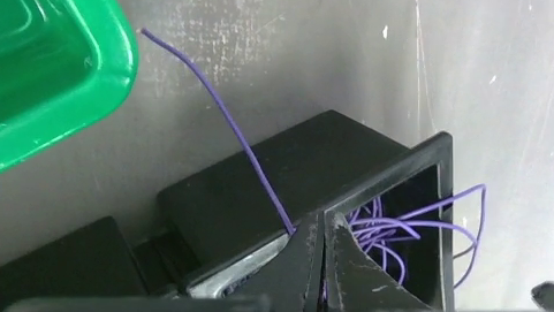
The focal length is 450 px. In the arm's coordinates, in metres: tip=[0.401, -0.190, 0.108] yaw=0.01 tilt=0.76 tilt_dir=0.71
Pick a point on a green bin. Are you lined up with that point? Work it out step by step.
Green bin: pixel (16, 38)
Going straight down, the gripper lands at: (217, 145)
Error right in the picture ≈ -0.070 m
Error up in the picture ≈ 0.058 m
Picture right, in the arm's axes = (cos(yaw), sin(yaw)) = (cos(0.01), sin(0.01)) = (1.000, 0.010)
Picture up, in the arm's axes = (-sin(yaw), cos(yaw)) = (-0.010, 1.000)
Move = error right · picture right + error up · picture up = -0.070 · (1.000, 0.010) + 0.058 · (-0.010, 1.000) = (-0.071, 0.057) m
Target = tip + move = (0.401, -0.190) + (-0.071, 0.057) = (0.330, -0.133) m
Distance to move = √((-0.071)² + 0.057²) = 0.091 m
Lined up (within 0.02 m)? 0.091 ≥ 0.02, so no
